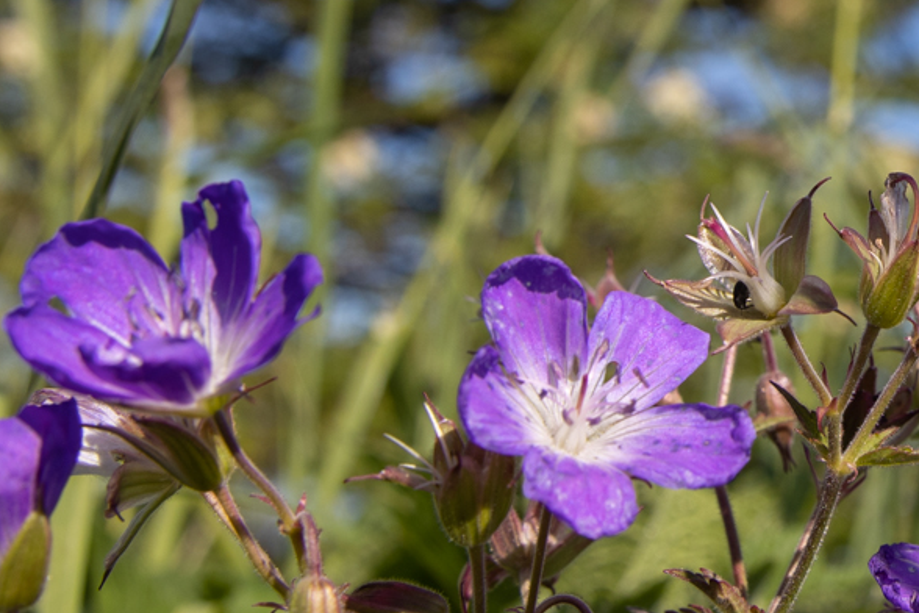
viewer distance to the purple flower at (x=158, y=308) (millimeters): 145
the purple petal at (x=680, y=444) z distance from camera (millimeters): 136
lens-to-surface at (x=144, y=311) distance (millimeters): 145
the surface at (x=7, y=501) depth (millimeters): 132
